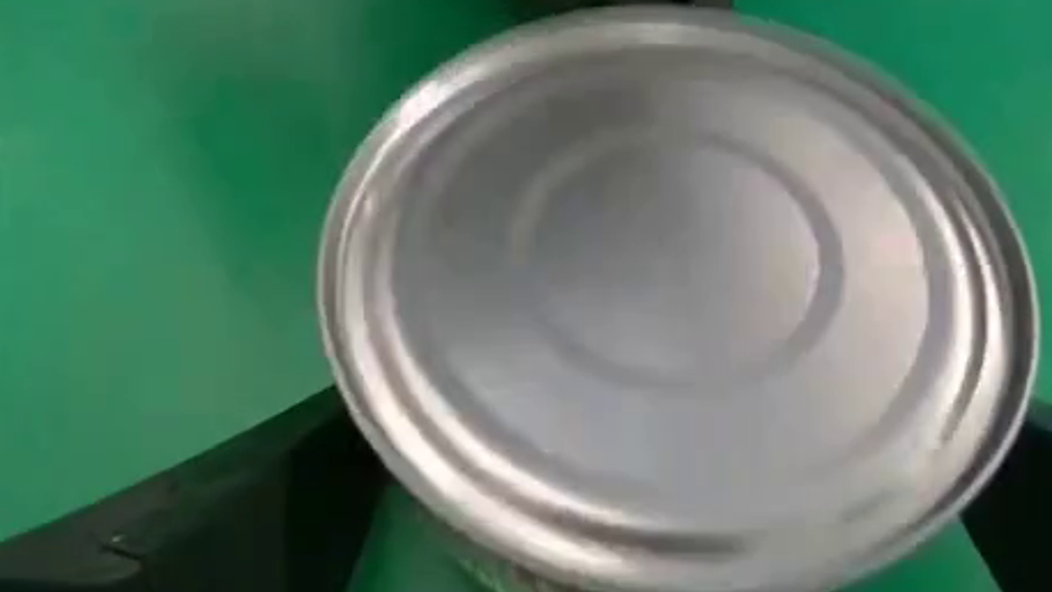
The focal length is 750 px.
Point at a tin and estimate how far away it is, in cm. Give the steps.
Position in the image: (677, 300)
Endpoints: (380, 457), (975, 159)
Apparent size = √((975 − 380)² + (457 − 159)²) = 665 px
Physical size ≈ 9.0 cm
Depth = focal length × physical size ÷ apparent size = 750 × 9.0 ÷ 665 = 10.2 cm
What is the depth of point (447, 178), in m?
0.11
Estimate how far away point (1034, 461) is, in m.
0.09
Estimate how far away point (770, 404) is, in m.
0.09
